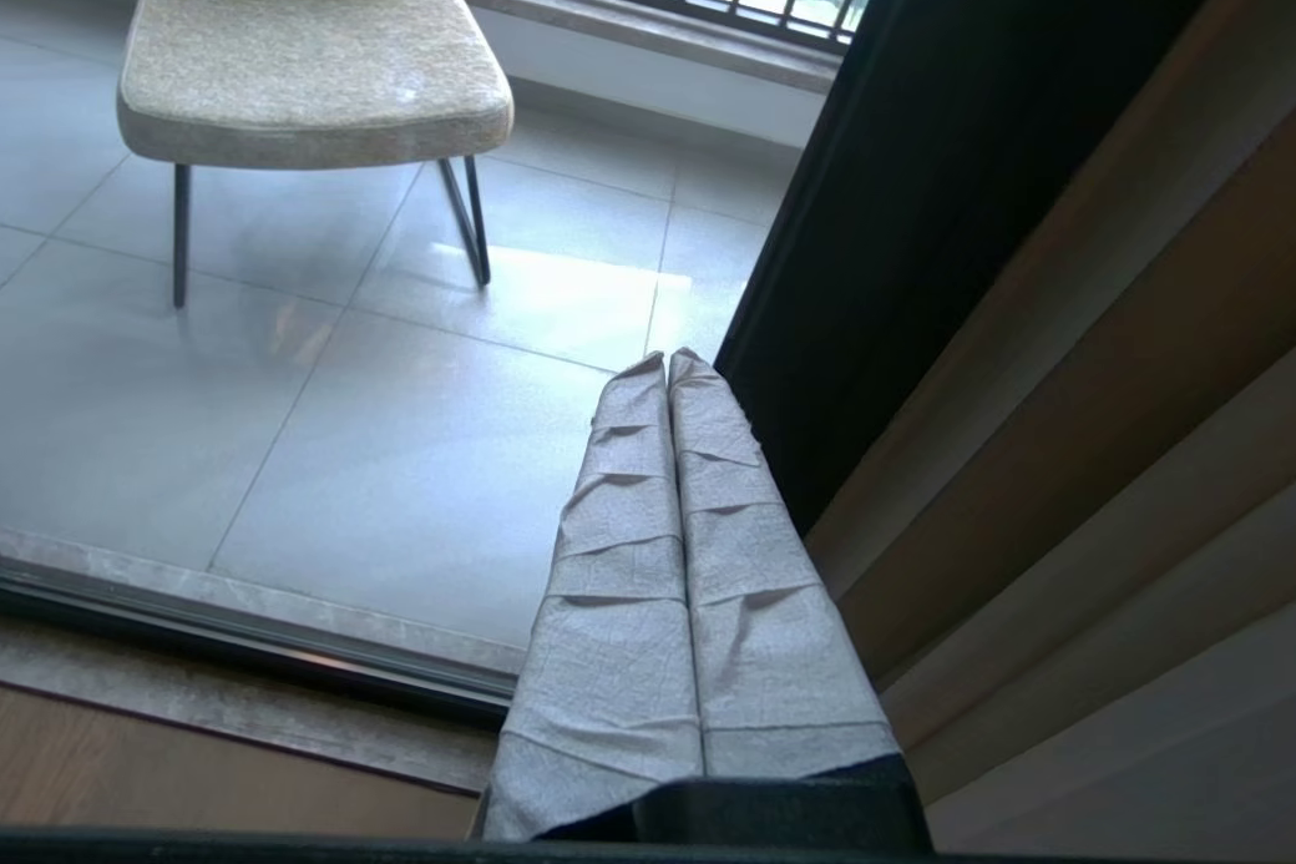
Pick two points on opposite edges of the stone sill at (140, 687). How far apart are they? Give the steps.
True size ≈ 8.3 cm
Edge pixels: (134, 714), (148, 653)
Apparent size = √((148 − 134)² + (714 − 653)²) = 63 px
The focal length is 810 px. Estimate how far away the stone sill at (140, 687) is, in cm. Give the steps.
Depth = focal length × true size ÷ apparent size = 810 × 8.3 ÷ 63 = 106.7 cm
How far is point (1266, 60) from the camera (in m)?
0.307
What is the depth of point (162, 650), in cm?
113.4
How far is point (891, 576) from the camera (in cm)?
55.9
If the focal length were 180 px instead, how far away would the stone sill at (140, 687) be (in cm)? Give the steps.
Depth = focal length × true size ÷ apparent size = 180 × 8.3 ÷ 63 = 23.7 cm
